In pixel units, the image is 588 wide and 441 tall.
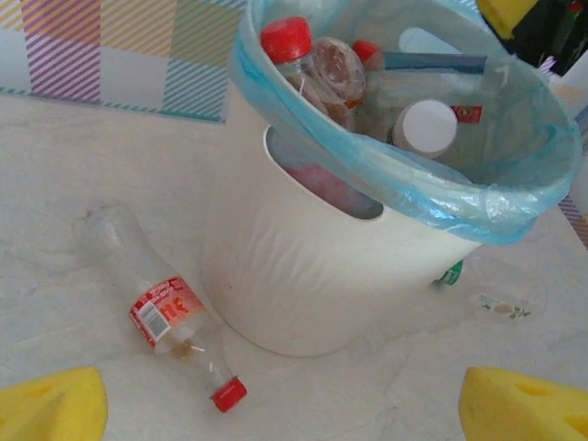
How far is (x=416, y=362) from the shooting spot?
0.522 metres

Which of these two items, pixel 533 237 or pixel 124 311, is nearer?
pixel 124 311

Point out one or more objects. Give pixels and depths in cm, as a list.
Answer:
- red-capped bottle [165, 315]: 39.7 cm
- bench [17, 178]: 49.5 cm
- bin [297, 279]: 35.2 cm
- light blue liner [489, 206]: 25.6 cm

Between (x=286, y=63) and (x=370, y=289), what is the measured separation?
17.9cm

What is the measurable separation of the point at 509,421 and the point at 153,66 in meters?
0.624

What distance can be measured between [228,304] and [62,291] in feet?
0.545

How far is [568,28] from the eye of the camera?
0.262m

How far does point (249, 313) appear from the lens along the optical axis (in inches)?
16.84

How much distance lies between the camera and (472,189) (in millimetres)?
248

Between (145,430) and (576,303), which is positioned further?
(576,303)

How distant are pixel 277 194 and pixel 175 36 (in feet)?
1.252

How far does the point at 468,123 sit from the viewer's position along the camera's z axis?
418mm

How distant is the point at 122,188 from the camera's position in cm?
53.4

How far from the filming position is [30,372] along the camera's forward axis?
1.248 feet

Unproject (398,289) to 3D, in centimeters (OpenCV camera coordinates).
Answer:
(8.3, 5.5, 35.4)

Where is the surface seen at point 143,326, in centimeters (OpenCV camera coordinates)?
(-13.9, 9.8, 40.2)

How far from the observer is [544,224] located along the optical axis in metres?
0.788

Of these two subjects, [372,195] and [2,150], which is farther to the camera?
[2,150]
